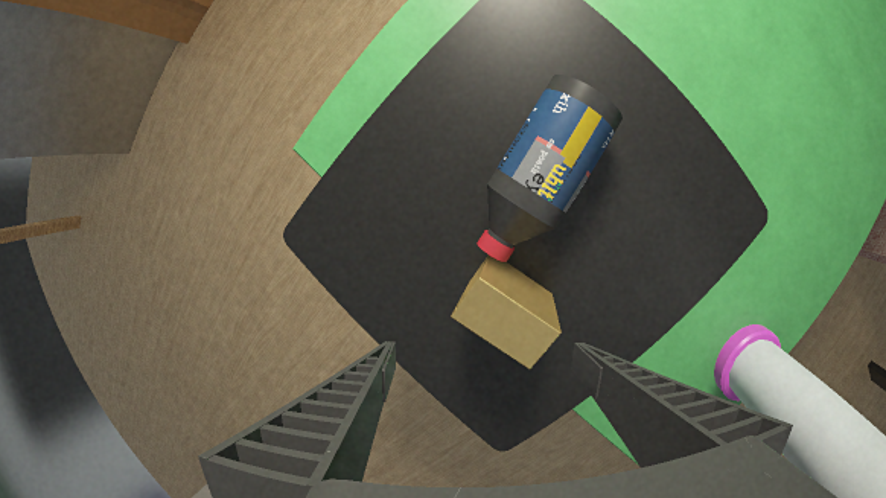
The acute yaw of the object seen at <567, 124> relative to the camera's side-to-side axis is 59 degrees.
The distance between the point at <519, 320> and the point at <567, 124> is 148 mm.
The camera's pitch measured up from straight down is 17 degrees.
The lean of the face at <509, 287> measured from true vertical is 0 degrees.
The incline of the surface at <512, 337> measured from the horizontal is 0 degrees.
